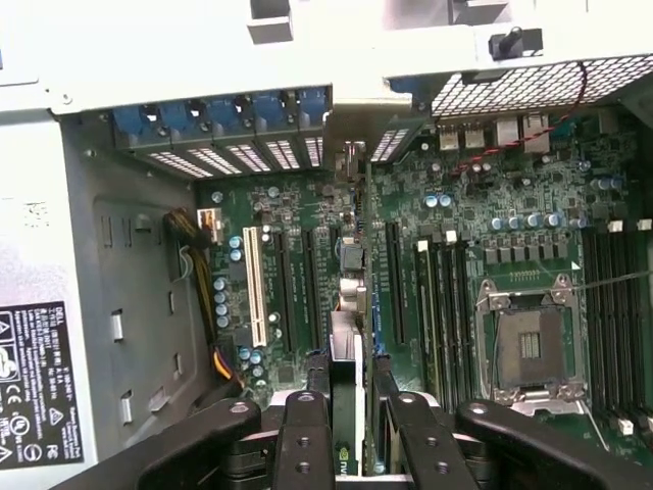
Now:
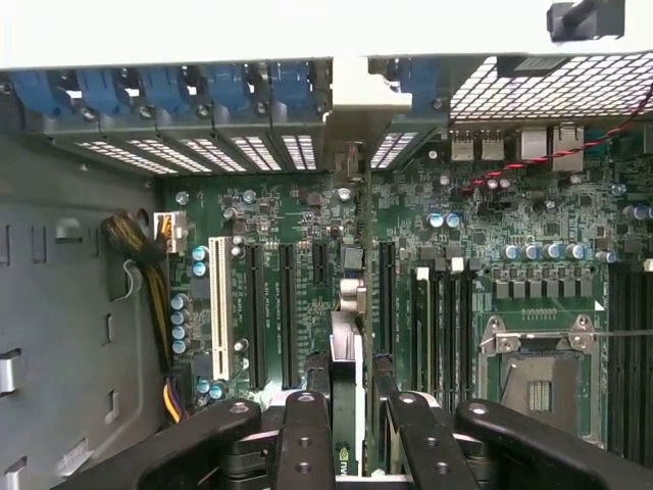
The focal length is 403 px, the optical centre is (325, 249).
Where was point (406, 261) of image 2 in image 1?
[408, 238]
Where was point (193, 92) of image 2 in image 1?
[239, 110]
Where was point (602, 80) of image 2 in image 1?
[549, 78]
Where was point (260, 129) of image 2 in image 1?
[290, 134]
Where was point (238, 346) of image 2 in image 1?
[272, 318]
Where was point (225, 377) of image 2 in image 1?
[264, 344]
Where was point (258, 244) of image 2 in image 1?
[283, 231]
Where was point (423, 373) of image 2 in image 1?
[429, 329]
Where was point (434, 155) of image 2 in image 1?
[426, 147]
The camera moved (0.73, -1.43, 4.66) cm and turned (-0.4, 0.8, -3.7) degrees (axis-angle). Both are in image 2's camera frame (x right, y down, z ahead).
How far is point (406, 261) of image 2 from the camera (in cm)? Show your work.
Match in image 1: (408, 238)
Lens distortion: small
Without the rotation = (408, 238) rotated by (0.4, -0.8, 3.7) degrees = (403, 240)
Shift in y = 240 − 261 = -21 px
Pixels from centre = 240 − 249 = -9 px
Depth = (focal length × move down − pixels from centre × move ahead) ÷ shift = (403 × (-1.43) − (-9) × 4.66) ÷ (-21) = (-576.29 − (-41.94)) ÷ (-21) = -534.35 ÷ (-21) = 25.4 cm
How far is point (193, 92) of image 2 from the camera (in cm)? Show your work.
Match in image 1: (239, 110)
Lens distortion: small
Without the rotation = (239, 110) rotated by (0.4, -0.8, 3.7) degrees = (242, 101)
Shift in x = 242 − 193 = 49 px
Pixels from centre = 242 − 325 = -83 px
Depth = (focal length × move right − pixels from centre × move ahead) ÷ shift = (403 × 0.73 − (-83) × 4.66) ÷ 49 = (294.19 − (-386.78)) ÷ 49 = 680.97 ÷ 49 = 13.9 cm
